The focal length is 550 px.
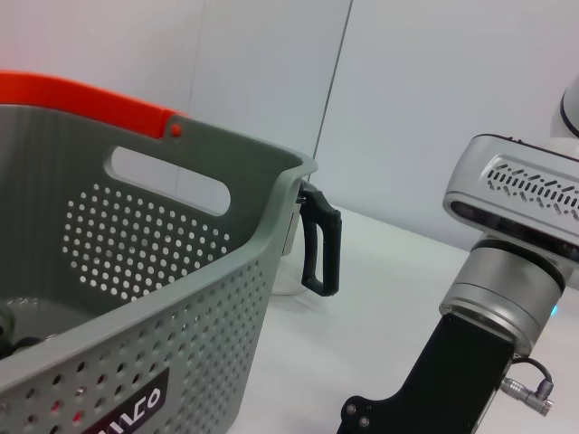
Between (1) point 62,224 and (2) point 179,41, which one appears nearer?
(1) point 62,224

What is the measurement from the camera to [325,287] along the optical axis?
56.8 cm

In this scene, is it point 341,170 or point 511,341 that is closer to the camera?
point 511,341

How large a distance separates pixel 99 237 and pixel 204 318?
214 mm

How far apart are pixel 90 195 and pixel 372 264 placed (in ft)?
1.36

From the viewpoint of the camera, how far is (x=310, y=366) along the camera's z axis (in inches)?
18.85

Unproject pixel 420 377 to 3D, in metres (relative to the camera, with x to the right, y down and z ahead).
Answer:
(0.076, 0.087, 0.308)

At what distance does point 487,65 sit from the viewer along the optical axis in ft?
2.77

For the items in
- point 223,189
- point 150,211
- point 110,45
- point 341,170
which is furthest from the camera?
point 341,170

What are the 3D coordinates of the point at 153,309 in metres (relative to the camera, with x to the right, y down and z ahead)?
(-0.048, 0.033, 0.203)

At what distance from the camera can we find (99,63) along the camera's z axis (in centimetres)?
51.4

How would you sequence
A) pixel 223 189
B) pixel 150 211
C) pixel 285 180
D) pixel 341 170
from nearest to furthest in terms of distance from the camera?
pixel 285 180 < pixel 150 211 < pixel 223 189 < pixel 341 170

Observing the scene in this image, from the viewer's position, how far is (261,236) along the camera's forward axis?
0.29m

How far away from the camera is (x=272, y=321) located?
53.9 centimetres

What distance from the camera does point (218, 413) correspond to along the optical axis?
32.7 centimetres

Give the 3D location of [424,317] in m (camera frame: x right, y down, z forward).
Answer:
(0.158, 0.109, 0.621)

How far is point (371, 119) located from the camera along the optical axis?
933 millimetres

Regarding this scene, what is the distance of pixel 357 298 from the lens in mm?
630

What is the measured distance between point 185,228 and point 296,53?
0.49 m

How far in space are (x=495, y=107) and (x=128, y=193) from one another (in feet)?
2.08

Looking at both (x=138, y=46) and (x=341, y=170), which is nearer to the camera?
(x=138, y=46)

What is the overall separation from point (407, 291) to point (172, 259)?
1.169ft

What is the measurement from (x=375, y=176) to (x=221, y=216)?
0.60m
